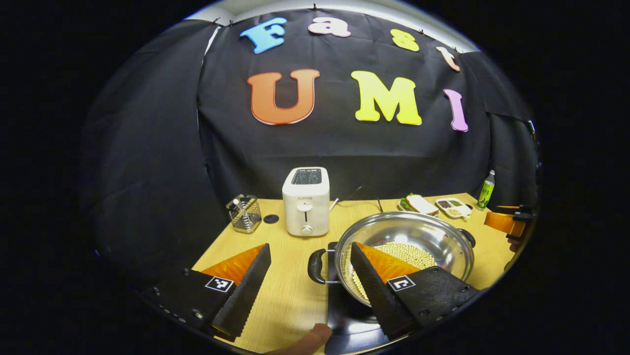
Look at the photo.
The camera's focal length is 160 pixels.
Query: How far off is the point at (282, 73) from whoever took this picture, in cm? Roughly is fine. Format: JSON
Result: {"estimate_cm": 54}
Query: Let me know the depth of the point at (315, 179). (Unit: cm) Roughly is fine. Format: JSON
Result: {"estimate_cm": 47}
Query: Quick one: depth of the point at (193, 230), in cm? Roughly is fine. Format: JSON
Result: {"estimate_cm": 56}
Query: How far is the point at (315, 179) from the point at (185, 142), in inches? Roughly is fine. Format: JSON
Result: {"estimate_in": 25}
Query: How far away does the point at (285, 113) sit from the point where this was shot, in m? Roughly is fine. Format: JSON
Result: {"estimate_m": 0.61}
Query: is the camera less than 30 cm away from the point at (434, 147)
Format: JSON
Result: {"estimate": false}
